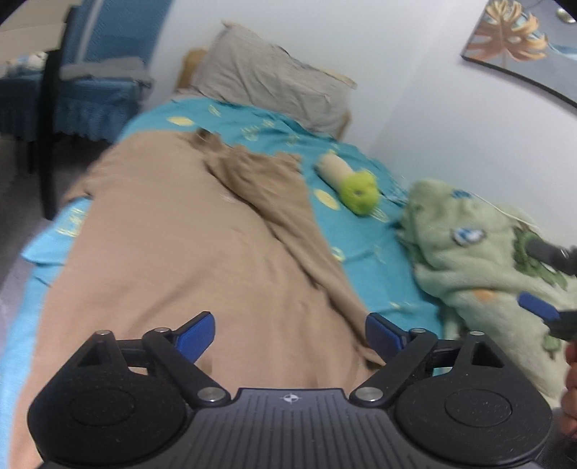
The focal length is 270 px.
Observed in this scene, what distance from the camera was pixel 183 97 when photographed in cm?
80.4

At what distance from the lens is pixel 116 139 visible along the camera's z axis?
0.783m

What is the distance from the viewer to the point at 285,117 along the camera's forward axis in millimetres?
937

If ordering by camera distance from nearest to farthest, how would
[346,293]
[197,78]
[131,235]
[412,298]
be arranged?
1. [131,235]
2. [346,293]
3. [412,298]
4. [197,78]

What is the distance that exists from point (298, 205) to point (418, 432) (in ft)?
1.397

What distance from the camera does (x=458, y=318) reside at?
420 millimetres

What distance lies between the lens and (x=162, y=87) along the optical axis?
989 mm

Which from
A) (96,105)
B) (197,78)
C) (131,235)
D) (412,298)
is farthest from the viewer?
(197,78)

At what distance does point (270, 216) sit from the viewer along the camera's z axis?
396 millimetres

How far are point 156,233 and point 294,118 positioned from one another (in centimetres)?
91.9

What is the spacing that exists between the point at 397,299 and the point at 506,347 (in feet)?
0.712

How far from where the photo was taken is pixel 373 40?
1011 mm

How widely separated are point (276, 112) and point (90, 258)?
37.79 inches

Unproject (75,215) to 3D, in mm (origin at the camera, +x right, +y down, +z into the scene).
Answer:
(-272, -44, 256)

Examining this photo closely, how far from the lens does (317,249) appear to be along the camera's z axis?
1.227 feet

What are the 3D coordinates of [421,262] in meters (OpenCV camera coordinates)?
(0.281, 0.025, 0.533)

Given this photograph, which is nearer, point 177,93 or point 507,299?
point 507,299

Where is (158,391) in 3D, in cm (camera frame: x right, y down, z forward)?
(-3.4, 3.6, 5.5)

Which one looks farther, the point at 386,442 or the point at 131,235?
the point at 131,235

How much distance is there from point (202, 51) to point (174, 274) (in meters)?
1.109

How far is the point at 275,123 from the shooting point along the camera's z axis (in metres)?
0.863

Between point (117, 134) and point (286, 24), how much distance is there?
2.906 feet
